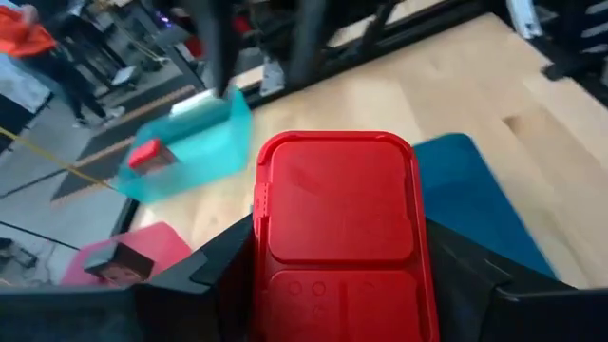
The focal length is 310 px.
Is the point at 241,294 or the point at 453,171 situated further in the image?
the point at 453,171

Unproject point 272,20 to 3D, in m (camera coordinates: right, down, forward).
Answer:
(-0.060, -0.269, 0.536)

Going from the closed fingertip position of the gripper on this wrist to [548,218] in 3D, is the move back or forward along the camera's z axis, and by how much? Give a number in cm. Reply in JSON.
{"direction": "forward", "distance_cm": 18.2}

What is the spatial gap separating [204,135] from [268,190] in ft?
2.088

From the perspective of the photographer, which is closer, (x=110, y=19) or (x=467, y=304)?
(x=467, y=304)

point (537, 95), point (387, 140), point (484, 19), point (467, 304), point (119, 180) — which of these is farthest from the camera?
point (119, 180)

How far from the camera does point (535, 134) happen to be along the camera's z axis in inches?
13.90

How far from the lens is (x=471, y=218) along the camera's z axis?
324mm

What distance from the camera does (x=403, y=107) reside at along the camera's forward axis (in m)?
0.474

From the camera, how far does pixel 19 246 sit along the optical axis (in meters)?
2.610

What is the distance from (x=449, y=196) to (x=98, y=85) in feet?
17.255

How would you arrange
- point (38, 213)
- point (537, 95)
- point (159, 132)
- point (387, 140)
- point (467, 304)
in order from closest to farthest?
point (467, 304) < point (387, 140) < point (537, 95) < point (159, 132) < point (38, 213)

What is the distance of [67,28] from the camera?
368.1 centimetres

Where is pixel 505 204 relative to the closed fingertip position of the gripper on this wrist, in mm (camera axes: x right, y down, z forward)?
(157, 7, 147)

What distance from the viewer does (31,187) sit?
3.390 m

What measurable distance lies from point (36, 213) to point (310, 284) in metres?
3.879

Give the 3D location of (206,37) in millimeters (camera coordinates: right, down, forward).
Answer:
(-71, -97, 218)

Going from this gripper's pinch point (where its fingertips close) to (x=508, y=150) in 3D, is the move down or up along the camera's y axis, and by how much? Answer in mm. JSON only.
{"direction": "up", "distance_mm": 46}

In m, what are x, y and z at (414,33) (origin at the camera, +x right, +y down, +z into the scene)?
(0.198, -0.258, 0.562)

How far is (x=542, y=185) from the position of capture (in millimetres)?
314

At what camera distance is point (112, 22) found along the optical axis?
4202 mm

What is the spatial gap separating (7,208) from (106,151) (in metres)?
1.344

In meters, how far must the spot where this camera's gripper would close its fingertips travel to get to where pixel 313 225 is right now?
0.032

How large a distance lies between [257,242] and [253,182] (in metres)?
0.432

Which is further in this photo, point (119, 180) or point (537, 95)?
point (119, 180)

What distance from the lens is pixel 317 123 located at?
0.536m

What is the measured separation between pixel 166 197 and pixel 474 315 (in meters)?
0.600
